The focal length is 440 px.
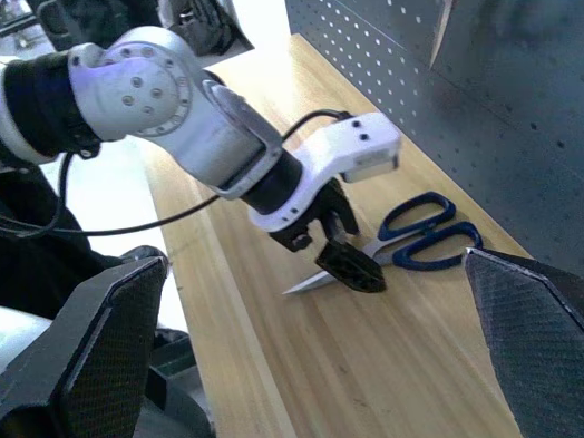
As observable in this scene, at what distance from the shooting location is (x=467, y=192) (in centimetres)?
43.1

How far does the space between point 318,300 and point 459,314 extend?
11.1 centimetres

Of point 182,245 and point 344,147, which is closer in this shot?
point 344,147

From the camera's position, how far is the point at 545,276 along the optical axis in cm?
7.7

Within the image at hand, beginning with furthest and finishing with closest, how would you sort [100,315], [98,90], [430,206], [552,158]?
1. [430,206]
2. [552,158]
3. [98,90]
4. [100,315]

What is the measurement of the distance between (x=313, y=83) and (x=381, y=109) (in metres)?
0.120

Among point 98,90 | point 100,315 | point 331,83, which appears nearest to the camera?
point 100,315

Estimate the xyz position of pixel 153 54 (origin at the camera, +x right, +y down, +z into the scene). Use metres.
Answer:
(-0.079, -0.093, 0.251)

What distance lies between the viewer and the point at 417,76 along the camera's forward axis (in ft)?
1.454

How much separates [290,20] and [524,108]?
52.3 cm

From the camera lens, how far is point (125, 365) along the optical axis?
75mm

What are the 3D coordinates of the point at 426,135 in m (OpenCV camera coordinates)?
(0.139, -0.086, 0.466)

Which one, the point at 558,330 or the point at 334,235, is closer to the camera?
the point at 558,330

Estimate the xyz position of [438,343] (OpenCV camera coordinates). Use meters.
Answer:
(0.109, 0.093, 0.328)

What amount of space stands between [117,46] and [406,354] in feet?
0.927

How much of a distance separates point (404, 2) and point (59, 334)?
0.436 meters

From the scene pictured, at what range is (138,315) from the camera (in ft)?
0.271

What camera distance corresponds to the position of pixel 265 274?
0.399m

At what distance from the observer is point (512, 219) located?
15.15 inches

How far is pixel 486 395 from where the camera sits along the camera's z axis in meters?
0.296

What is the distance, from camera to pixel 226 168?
296 mm

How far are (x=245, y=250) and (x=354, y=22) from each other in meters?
0.304

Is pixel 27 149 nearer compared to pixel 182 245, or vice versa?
pixel 27 149
